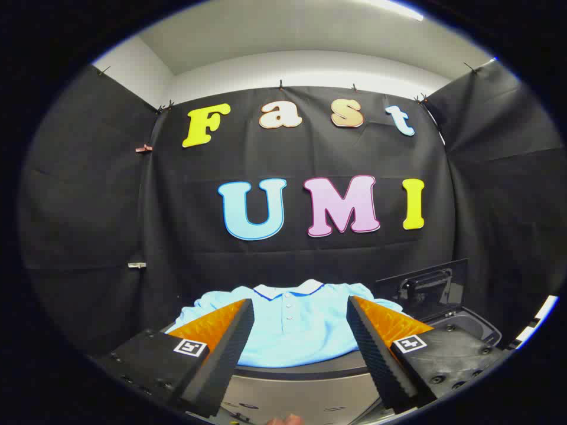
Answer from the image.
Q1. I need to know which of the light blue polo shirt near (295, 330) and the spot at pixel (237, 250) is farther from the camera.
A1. the spot at pixel (237, 250)

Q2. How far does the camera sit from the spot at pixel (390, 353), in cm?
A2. 5.4 cm

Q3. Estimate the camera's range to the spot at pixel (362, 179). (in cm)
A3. 89.4 cm

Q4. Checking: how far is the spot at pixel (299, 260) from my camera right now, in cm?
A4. 86.9 cm

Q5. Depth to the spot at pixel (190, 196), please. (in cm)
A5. 93.5 cm

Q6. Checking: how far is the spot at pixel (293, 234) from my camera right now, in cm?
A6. 88.5 cm

